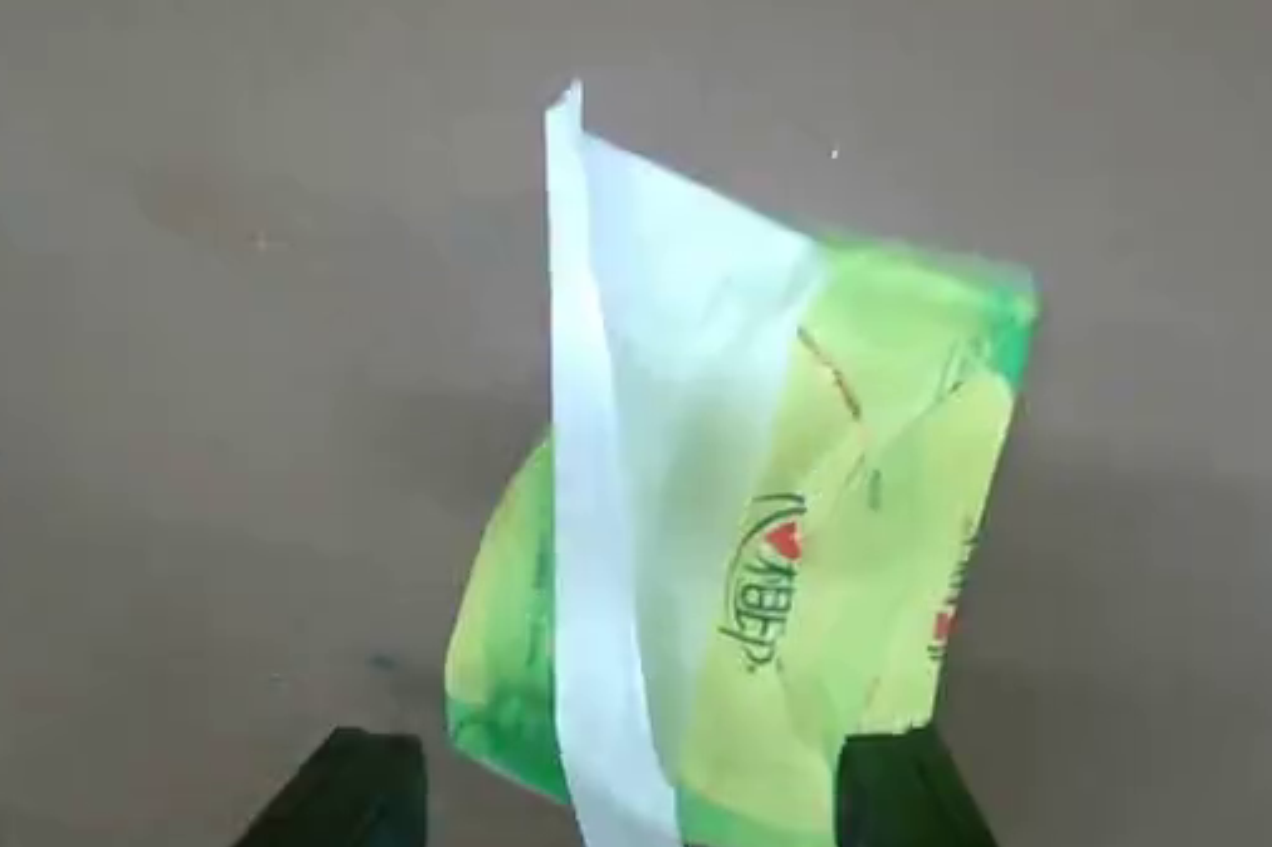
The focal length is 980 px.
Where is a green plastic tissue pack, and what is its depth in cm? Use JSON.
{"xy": [767, 521], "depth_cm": 17.9}
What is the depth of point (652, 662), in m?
0.181
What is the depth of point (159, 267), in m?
0.255
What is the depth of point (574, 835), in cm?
25.8
